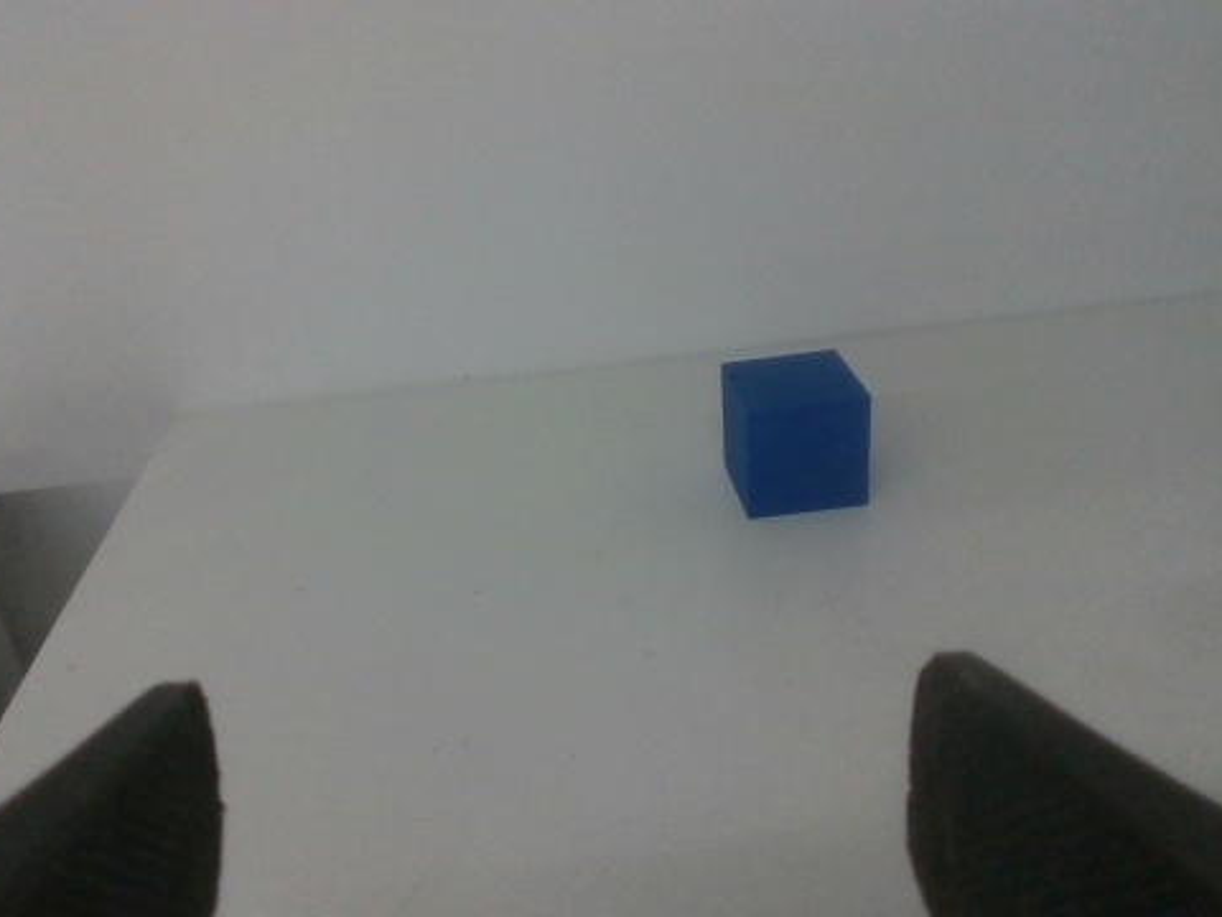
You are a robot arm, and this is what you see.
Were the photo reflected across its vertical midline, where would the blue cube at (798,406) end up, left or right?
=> Left.
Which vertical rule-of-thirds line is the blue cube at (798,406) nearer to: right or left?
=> Right.
